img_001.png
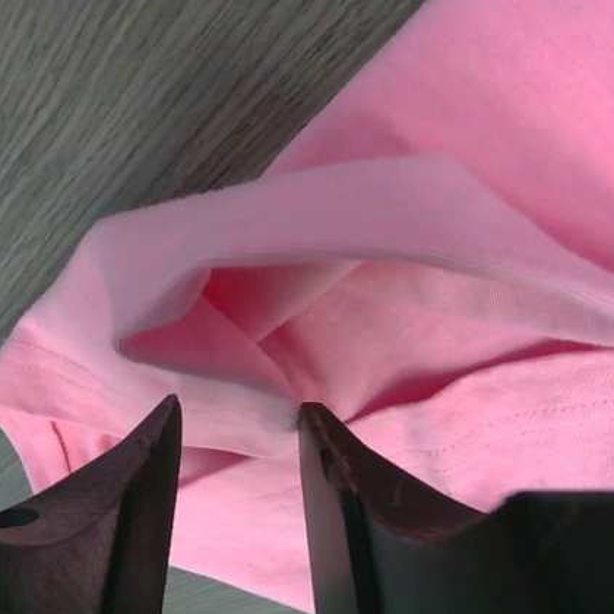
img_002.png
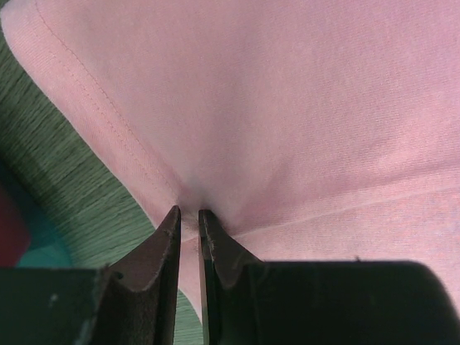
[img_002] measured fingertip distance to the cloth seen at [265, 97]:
6.2 cm
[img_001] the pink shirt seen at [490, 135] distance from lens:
11.5 cm
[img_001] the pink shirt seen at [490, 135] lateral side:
right
